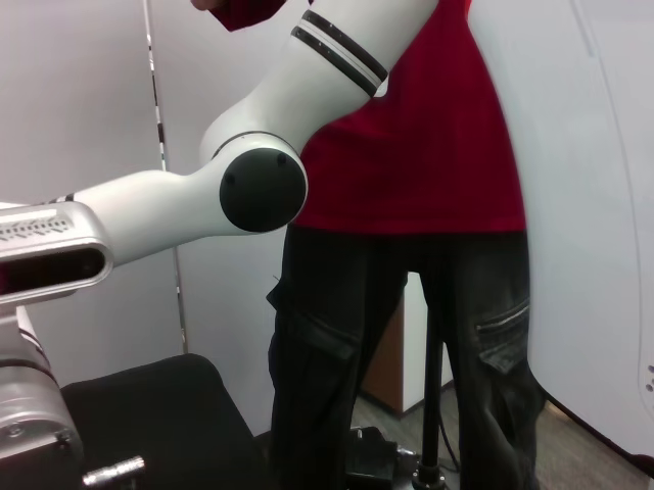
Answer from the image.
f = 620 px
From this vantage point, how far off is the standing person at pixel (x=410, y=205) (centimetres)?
About 84.3 cm
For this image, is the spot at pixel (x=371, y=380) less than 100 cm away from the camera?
No
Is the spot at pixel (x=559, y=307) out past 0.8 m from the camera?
No
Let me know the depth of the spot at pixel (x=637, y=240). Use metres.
About 0.306 m
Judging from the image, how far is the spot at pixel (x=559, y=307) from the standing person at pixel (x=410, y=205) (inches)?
About 19.4 in
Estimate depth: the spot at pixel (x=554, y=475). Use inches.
About 60.5 in
